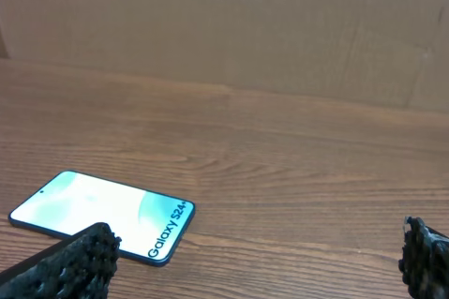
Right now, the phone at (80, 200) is 10.9 inches from the gripper tips.
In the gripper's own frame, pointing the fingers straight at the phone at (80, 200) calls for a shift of 7.2 inches to the left and 4.8 inches down.
